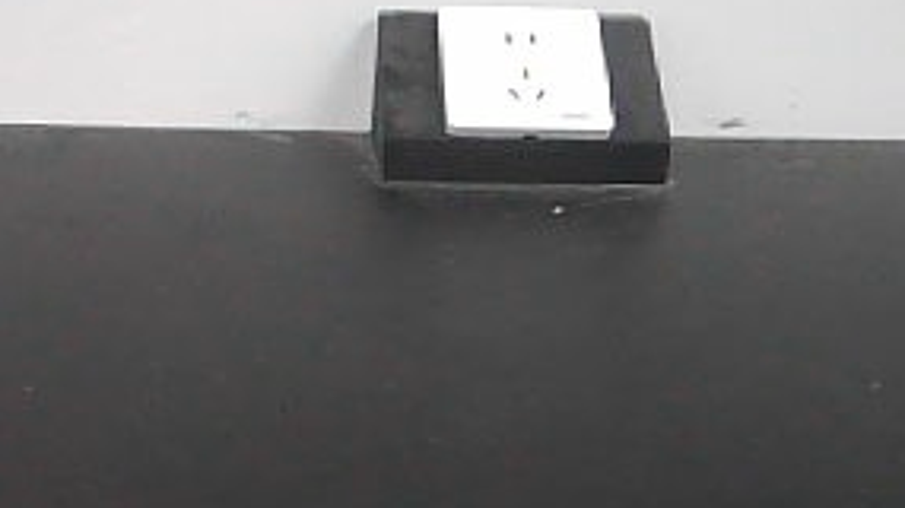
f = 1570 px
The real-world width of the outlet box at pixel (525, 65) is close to 8 centimeters.
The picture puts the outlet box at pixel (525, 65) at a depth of 80 centimeters.
